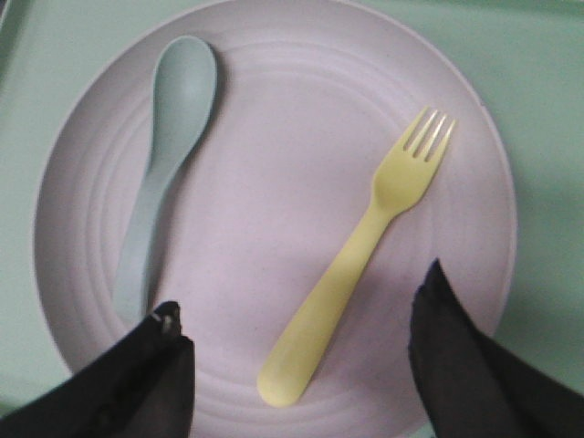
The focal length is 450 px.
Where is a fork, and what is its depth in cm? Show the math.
Position in the image: (402, 178)
Opposite edges: (266, 402), (442, 113)
Size in the image = sqrt((442 - 266)^2 + (402 - 113)^2) = 338 px
Actual size: about 16.3 cm
Distance = focal length * actual size / size in the image = 450 * 16.3 / 338 = 21.7 cm
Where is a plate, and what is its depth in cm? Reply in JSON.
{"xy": [325, 78], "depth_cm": 24.6}
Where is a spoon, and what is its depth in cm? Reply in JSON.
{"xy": [185, 73], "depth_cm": 24.1}
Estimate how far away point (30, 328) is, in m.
0.241
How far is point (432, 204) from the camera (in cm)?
22.6
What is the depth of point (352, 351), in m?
0.215
